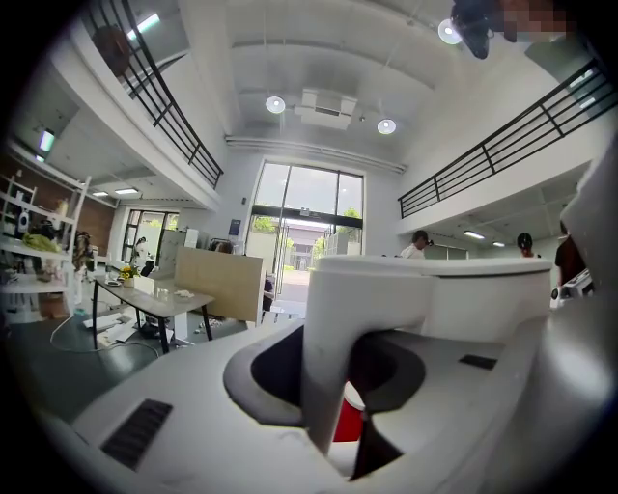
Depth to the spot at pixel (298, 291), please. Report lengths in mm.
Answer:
Roughly 4127 mm.
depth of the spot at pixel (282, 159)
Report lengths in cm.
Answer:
The spot at pixel (282, 159) sits about 408.3 cm away.
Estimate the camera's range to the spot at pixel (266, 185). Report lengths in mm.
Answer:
4085 mm or so.
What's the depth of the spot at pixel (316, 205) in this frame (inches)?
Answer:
Maybe 169.1 in.
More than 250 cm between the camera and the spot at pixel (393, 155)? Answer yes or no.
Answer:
Yes.
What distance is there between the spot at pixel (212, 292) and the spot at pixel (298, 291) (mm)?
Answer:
About 3020 mm, straight-line.
